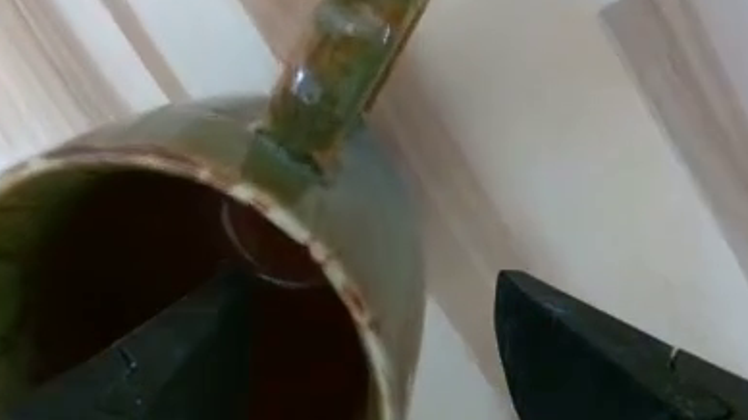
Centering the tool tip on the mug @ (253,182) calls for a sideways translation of 2 cm to the left.
